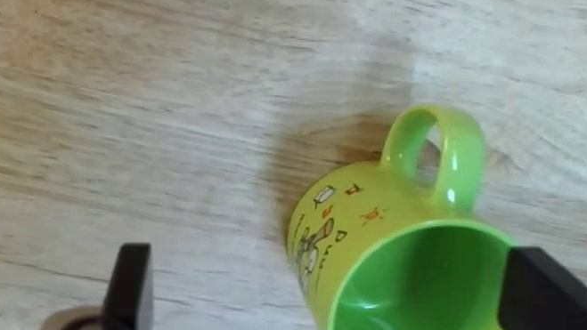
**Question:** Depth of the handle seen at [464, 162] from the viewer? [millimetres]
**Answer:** About 259 millimetres from the camera.

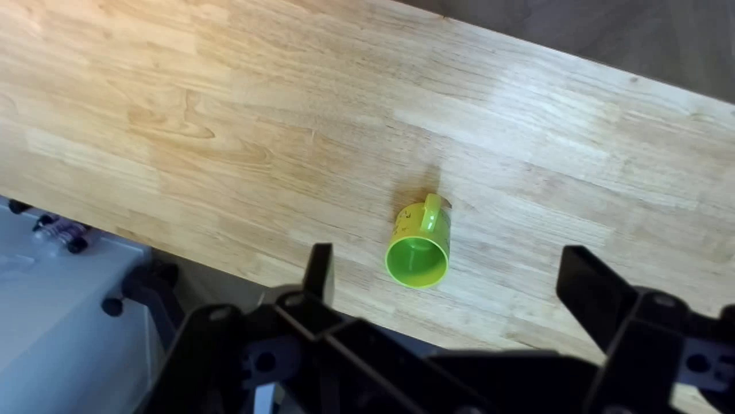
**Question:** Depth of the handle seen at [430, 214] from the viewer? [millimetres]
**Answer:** About 545 millimetres from the camera.

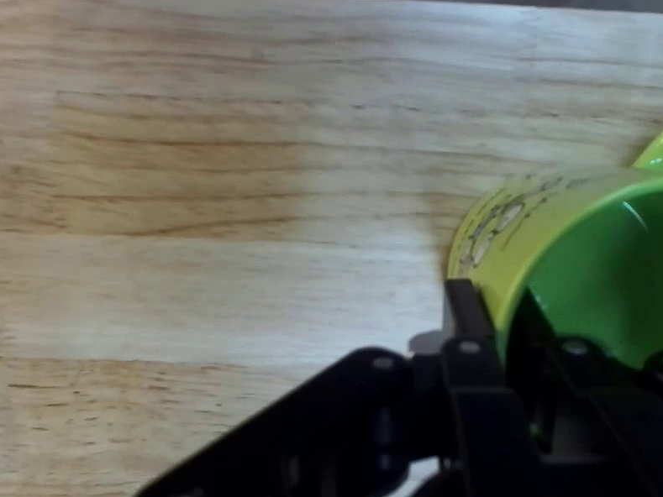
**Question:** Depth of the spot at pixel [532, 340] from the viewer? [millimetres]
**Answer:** About 133 millimetres from the camera.

